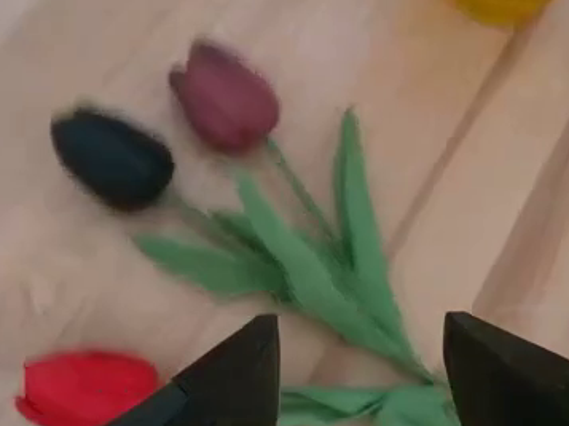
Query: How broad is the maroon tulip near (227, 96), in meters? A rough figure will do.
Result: It's about 0.04 m across.
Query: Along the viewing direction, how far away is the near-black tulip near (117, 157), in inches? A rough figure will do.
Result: I'd estimate 8 in.
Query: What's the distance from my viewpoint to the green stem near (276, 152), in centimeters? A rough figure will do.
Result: 24 cm from the camera.
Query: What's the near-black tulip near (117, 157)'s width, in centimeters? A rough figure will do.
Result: roughly 3 cm
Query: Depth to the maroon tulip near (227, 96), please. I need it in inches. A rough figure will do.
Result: The maroon tulip near (227, 96) sits about 8 in away.
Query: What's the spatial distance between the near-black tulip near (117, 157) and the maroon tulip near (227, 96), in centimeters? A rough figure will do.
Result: 5 cm
